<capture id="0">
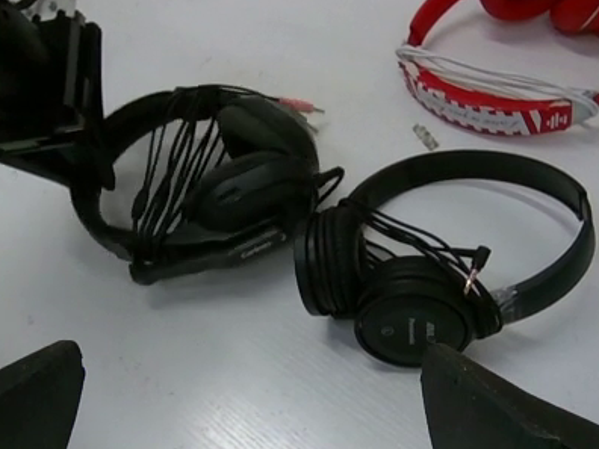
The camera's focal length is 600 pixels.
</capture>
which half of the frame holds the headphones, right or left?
right
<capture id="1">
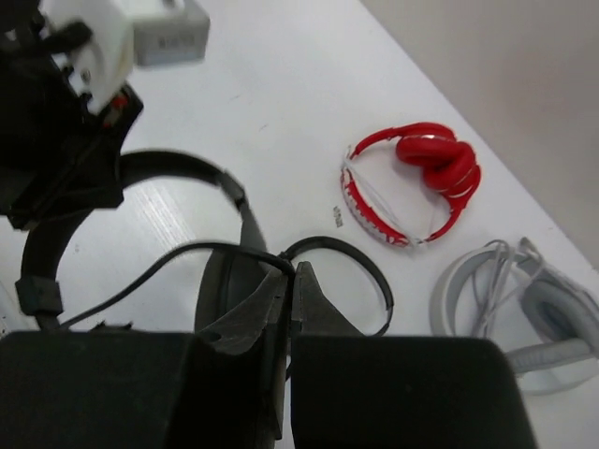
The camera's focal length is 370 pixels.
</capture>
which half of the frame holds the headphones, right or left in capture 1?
right
